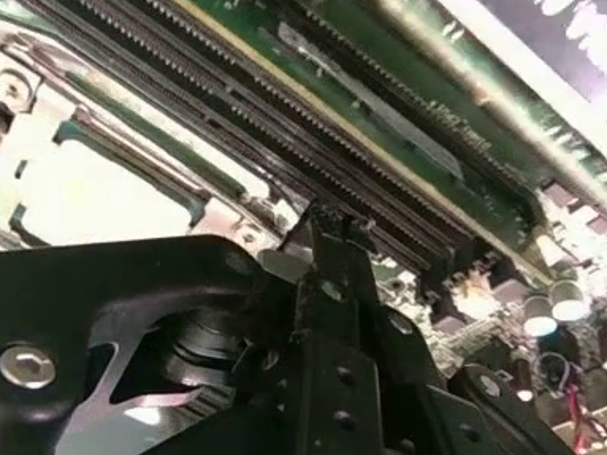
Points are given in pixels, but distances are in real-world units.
### Q: distance between the spot at pixel x=341, y=145 and the spot at pixel x=7, y=275?
3.7 inches

### Where along the depth axis is the spot at pixel x=187, y=91, counting from the camera?
5.8 inches

### Depth of the spot at pixel x=35, y=175 from the viewer?
6.6 inches

### depth from camera for the spot at pixel x=236, y=454
3.0 inches

### How far away does the spot at pixel x=341, y=145 sit from the point where this was shot?
6.2 inches

### Which one is deeper in the image, the spot at pixel x=209, y=260 or the spot at pixel x=7, y=275?
the spot at pixel x=209, y=260

